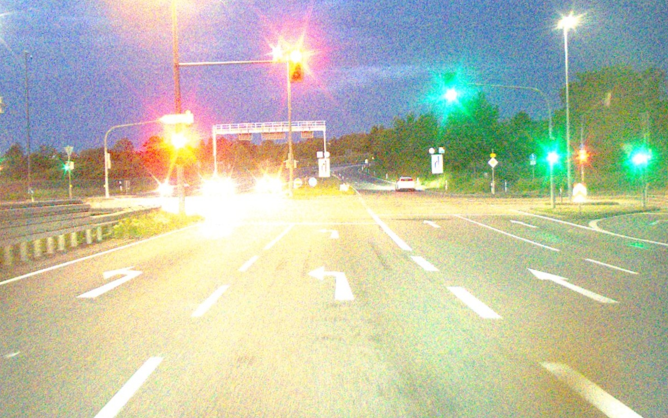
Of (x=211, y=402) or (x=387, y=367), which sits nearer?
(x=211, y=402)

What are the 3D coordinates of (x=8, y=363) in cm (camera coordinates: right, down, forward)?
(-279, 126, 779)

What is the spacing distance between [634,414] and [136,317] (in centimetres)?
620

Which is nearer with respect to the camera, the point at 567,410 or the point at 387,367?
the point at 567,410

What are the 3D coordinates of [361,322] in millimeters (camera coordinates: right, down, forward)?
(313, 1236, 10393)

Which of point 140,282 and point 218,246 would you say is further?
point 218,246

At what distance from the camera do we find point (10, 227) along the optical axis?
16.6 meters

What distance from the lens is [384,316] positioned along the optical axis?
35.8 ft

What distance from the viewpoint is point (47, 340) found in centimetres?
892

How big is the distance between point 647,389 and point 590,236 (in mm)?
21205

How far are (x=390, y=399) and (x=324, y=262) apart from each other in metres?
12.0

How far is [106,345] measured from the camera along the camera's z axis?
341 inches

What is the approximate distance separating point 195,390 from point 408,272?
10.1 metres

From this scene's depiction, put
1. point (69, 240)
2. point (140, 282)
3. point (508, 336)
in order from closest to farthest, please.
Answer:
point (508, 336), point (140, 282), point (69, 240)

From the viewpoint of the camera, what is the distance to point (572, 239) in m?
26.2

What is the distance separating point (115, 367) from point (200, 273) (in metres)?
8.56

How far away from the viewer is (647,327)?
1025 centimetres

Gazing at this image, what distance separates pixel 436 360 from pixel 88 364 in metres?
3.05

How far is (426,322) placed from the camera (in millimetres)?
10491

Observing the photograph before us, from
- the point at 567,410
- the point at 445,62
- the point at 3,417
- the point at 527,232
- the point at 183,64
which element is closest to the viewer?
the point at 3,417

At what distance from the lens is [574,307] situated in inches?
470

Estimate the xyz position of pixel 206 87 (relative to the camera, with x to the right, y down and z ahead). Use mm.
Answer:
(-5346, -4875, 38016)

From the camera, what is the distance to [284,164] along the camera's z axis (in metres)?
72.5
